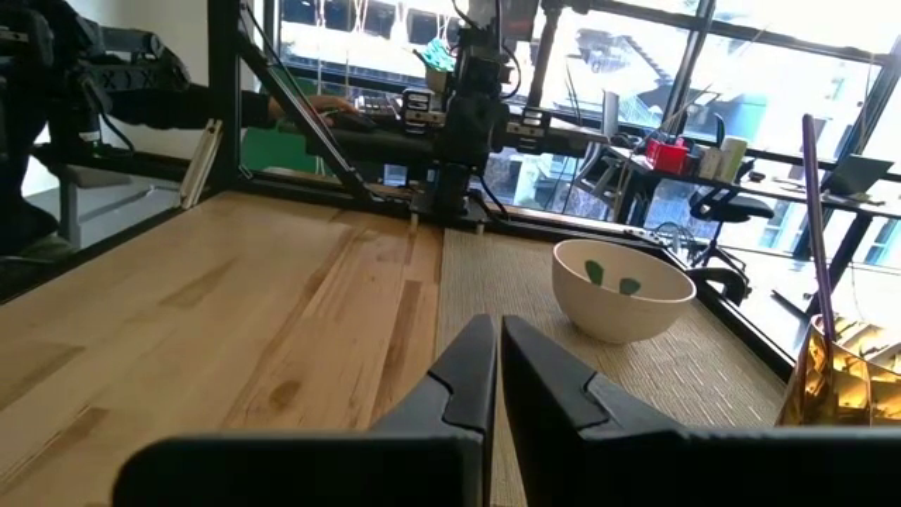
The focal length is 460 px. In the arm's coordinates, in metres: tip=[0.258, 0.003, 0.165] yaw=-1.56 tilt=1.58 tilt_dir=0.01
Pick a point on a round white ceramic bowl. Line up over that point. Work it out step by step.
Round white ceramic bowl: pixel (621, 318)
Where the gripper would land: below the picture
Offset right in the picture ≈ 0.168 m
Offset up in the picture ≈ 0.294 m
Picture right, in the arm's axes = (cos(yaw), sin(yaw)) = (cos(-1.56), sin(-1.56)) = (0.011, -1.000)
Picture up, in the arm's axes = (-sin(yaw), cos(yaw)) = (1.000, 0.011)
Move = offset right × picture right + offset up × picture up = 0.168 × (0.011, -1.000) + 0.294 × (1.000, 0.011) = (0.296, -0.165) m
Goal = tip + move = (0.258, 0.003) + (0.296, -0.165) = (0.554, -0.162) m
Distance to move = √(0.296² + (-0.165)²) = 0.339 m
Lined up before the move (within 0.02 m)? 0.339 ≥ 0.02, so no
